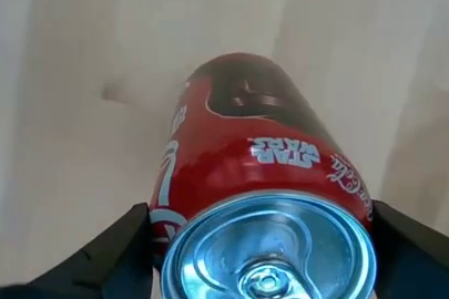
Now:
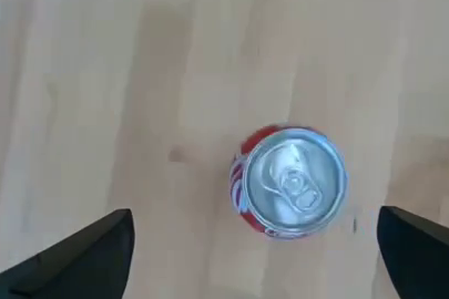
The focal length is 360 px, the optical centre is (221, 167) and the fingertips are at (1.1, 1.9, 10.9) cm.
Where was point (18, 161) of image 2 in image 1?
out of view
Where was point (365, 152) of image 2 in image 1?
[368, 106]
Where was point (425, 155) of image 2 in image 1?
[440, 115]
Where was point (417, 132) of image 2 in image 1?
[437, 84]
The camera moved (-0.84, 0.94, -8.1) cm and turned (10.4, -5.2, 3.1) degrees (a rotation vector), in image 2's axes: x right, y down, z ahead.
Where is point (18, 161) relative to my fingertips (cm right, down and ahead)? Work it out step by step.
Match in image 1: out of view, so can't triangulate
Depth by eye ≈ 30.5 cm
Right of the camera = (x − centre x) × depth / focal length = (18 − 221) × 30.5 / 360 = -17.2 cm
Down from the camera = (y − centre y) × depth / focal length = (161 − 167) × 30.5 / 360 = -0.5 cm
From the fingertips = (right, down, depth) − fingertips = (-17.2, -0.5, 30.5) − (1.1, 1.9, 10.9) = (-18.3, -2.4, 19.6) cm
If I closed now, would that point be between the fingertips? no
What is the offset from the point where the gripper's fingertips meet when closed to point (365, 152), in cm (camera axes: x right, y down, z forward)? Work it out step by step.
Match in image 1: (368, 106)
Lens distortion: small
Without the rotation = (368, 106) rotated by (-10.4, 5.2, -3.1) degrees = (403, 162)
Parallax in x = 403 − 365 = 38 px
Pixels from centre = 403 − 221 = 182 px
Depth = (focal length × move right − pixels from centre × move ahead) / parallax = (360 × (-0.84) − 182 × (-8.1)) / 38 = (-302.4 − (-1474.2)) / 38 = 1171.8 / 38 = 30.8 cm
Right of the camera = (x − centre x) × depth / focal length = (365 − 221) × 30.8 / 360 = 12.3 cm
Down from the camera = (y − centre y) × depth / focal length = (152 − 167) × 30.8 / 360 = -1.3 cm
From the fingertips = (right, down, depth) − fingertips = (12.3, -1.3, 30.8) − (1.1, 1.9, 10.9) = (11.2, -3.2, 19.9) cm
If I closed now, would that point be between the fingertips? no
